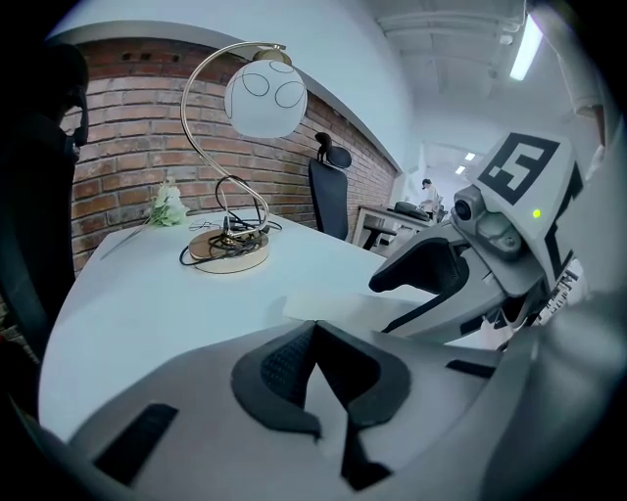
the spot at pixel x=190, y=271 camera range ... 7.5in.
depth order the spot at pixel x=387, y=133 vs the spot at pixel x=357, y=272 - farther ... The spot at pixel x=387, y=133.
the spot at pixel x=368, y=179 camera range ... 62.1in.
